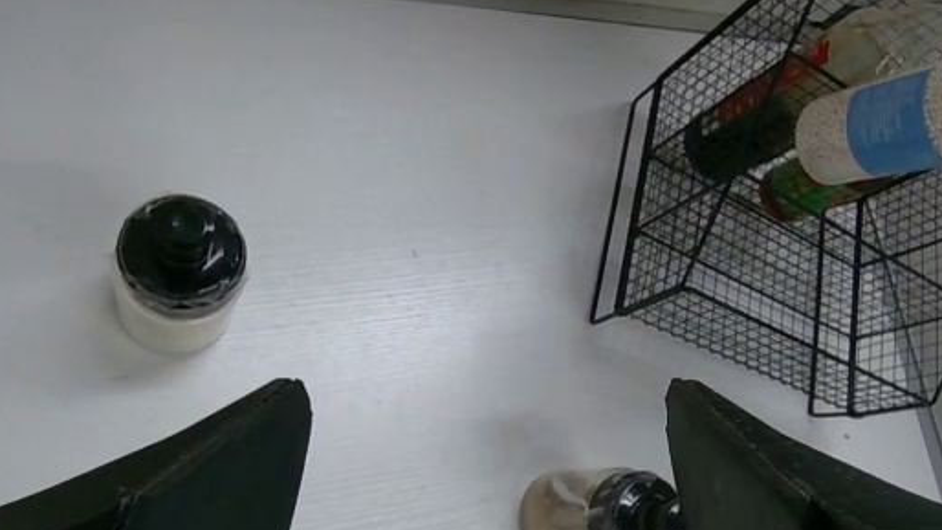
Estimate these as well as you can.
- How far is the tan bottle near x=602, y=518 displaced sideways from the gripper fingers?
- right: 5.7 cm
- The held shaker is on the left or the right of the end effector?
- right
- L/R offset to the pale bottle near x=182, y=274 from the tips?
- left: 14.9 cm
- How much reach is still needed along the approach axis to get level with the pale bottle near x=182, y=274?
- ~14.5 cm
